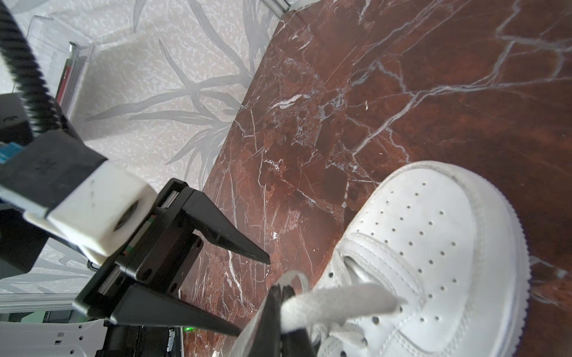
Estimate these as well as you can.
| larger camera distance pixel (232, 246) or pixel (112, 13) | pixel (112, 13) |
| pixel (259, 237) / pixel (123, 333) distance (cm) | 34.3 |
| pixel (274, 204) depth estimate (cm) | 32.3 |
